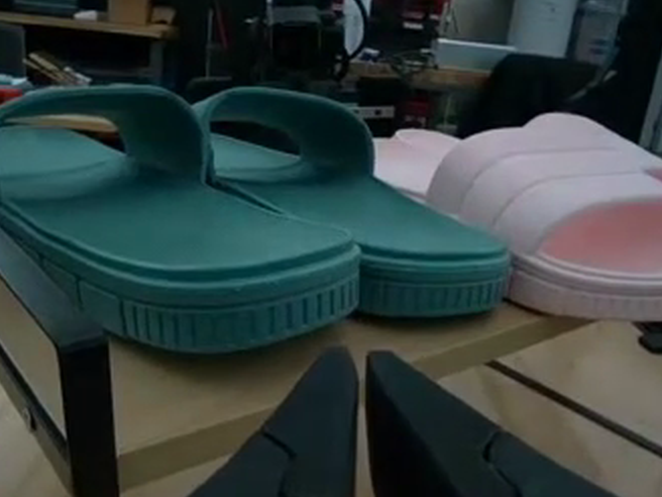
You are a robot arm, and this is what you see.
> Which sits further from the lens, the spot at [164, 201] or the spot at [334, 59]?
The spot at [334, 59]
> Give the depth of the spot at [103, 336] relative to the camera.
About 136 millimetres
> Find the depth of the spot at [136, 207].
About 253 millimetres
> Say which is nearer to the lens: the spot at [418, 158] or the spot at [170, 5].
The spot at [418, 158]
